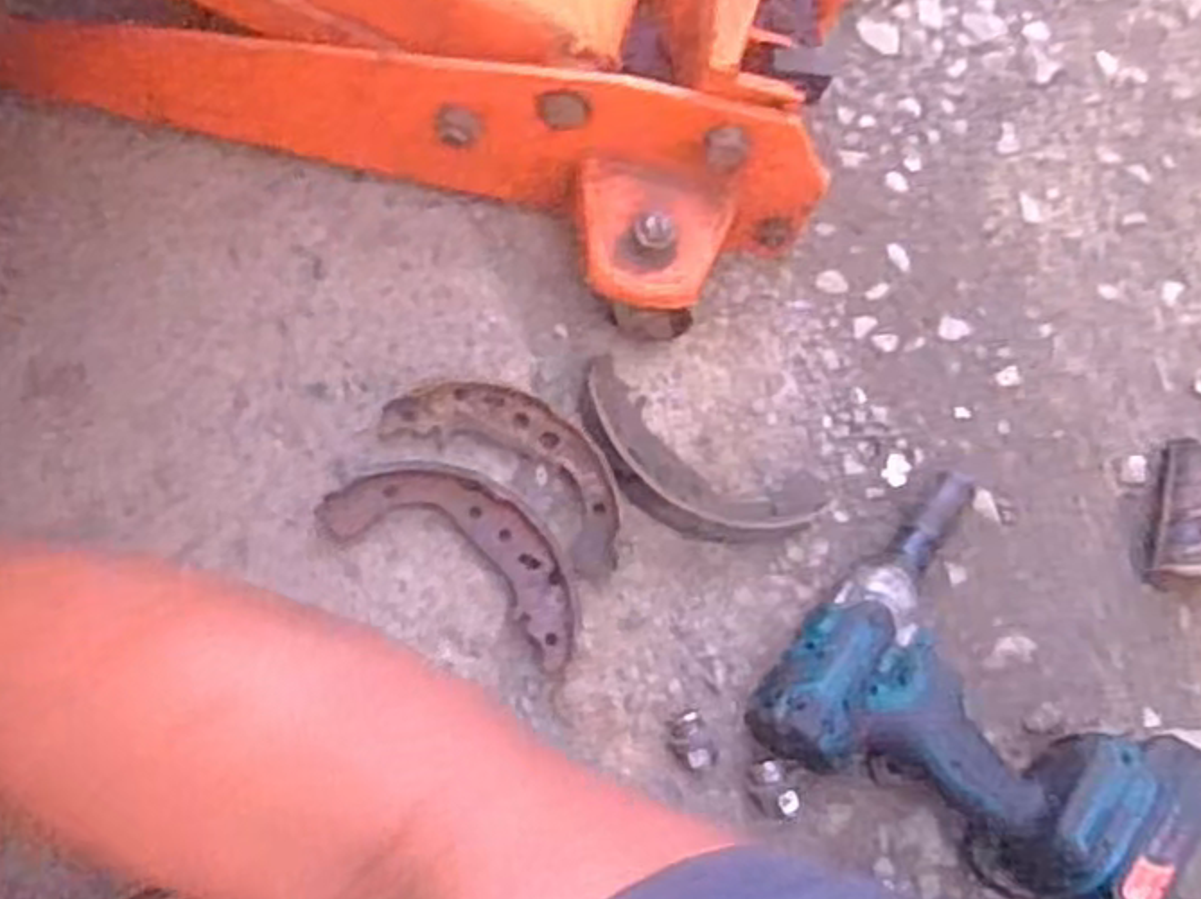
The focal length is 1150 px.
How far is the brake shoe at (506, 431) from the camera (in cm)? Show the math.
Edges: (385, 404), (616, 565)
Real size parallel to the image plane ≈ 17.6 cm
Size in pixels = √((616 - 385)² + (565 - 404)²) = 282 px
Depth = focal length · real size / size in pixels = 1150 · 17.6 / 282 = 71.8 cm
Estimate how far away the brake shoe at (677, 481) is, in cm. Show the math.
Edges: (582, 373), (818, 517)
Real size parallel to the image plane ≈ 17.5 cm
Size in pixels = √((818 - 582)² + (517 - 373)²) = 276 px
Depth = focal length · real size / size in pixels = 1150 · 17.5 / 276 = 72.9 cm
